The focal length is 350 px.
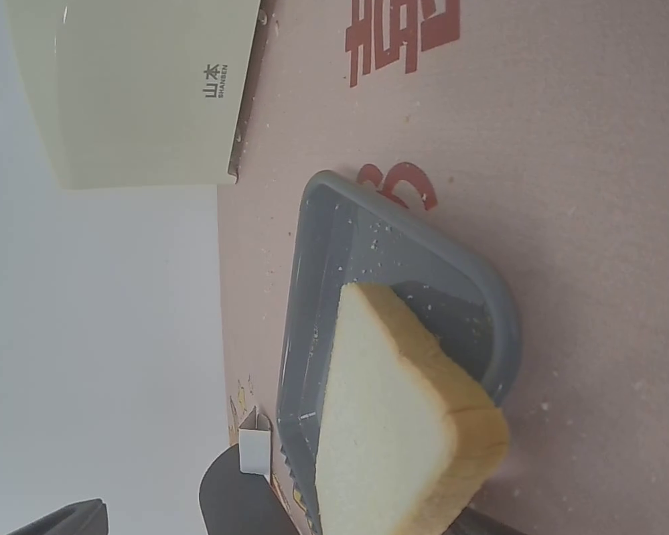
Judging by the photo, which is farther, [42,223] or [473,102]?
[42,223]

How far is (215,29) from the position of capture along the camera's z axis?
188 mm

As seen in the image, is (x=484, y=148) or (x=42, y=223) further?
(x=42, y=223)

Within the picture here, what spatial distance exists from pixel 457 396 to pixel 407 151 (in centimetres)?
7.4

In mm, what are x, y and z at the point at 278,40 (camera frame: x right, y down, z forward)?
(-28, -137, 195)

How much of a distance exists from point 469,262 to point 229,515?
261 mm

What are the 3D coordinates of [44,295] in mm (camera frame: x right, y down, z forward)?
(-356, 20, 342)

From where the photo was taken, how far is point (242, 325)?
0.333 m

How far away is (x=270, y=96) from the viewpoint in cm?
21.4

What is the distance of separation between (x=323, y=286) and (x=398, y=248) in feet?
0.183

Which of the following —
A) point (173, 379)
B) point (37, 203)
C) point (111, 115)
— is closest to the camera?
point (111, 115)

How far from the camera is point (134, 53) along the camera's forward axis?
17.8 cm

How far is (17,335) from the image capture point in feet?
1.084

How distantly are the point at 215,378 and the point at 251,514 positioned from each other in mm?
283

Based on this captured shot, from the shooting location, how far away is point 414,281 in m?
0.105

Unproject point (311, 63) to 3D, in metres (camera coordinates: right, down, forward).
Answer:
(-0.008, -0.099, 0.161)

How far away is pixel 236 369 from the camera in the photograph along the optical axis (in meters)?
0.381

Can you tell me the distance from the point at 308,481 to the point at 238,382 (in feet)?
0.774

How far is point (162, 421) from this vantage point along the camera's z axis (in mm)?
453

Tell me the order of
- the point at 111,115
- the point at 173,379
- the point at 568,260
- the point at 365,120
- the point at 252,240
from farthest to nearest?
the point at 173,379 → the point at 252,240 → the point at 111,115 → the point at 365,120 → the point at 568,260

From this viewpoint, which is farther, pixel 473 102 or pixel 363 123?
pixel 363 123

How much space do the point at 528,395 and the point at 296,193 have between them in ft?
0.488

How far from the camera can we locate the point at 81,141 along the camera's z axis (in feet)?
0.694
